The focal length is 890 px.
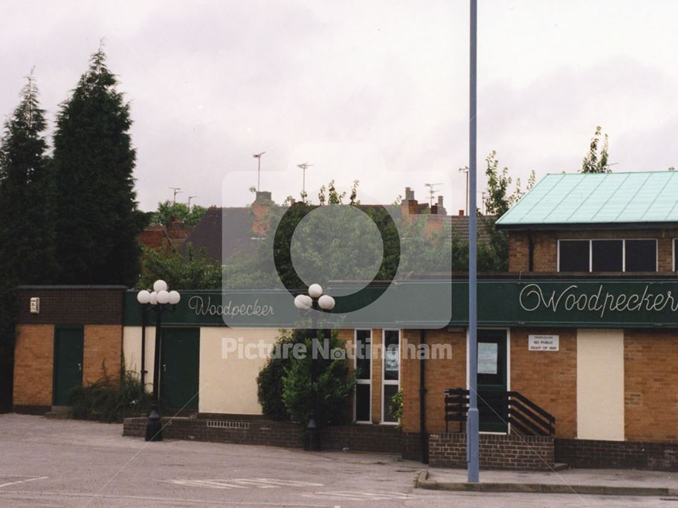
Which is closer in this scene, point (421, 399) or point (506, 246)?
point (421, 399)

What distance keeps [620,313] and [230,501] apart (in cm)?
1009

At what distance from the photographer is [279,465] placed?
1982cm

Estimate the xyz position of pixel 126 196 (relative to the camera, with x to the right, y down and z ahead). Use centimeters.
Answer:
(-929, -251, 3895)

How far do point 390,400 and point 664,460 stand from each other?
7535mm

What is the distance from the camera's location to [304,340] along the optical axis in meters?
24.2

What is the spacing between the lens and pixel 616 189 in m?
29.4

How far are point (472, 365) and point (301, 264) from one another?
22057 millimetres

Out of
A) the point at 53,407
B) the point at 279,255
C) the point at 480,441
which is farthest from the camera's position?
the point at 279,255

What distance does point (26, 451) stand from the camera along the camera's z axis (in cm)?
2044

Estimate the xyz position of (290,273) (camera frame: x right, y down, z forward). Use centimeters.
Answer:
(-219, 89, 4015)

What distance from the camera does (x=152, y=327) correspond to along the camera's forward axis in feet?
93.5

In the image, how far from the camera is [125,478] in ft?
54.6

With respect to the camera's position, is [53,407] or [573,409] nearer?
[573,409]

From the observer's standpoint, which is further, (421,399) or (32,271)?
(32,271)

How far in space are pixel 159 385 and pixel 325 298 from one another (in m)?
8.32

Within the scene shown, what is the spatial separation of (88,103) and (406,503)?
28319 mm

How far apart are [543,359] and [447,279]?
2.98 meters

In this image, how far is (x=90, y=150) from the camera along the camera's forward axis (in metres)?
38.2

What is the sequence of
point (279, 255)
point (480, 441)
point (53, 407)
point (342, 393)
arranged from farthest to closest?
point (279, 255) > point (53, 407) > point (342, 393) > point (480, 441)

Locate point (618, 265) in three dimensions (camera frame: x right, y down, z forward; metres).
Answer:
(8.29, 0.34, 26.49)

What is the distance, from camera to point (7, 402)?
99.4ft

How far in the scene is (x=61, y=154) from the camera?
37971mm
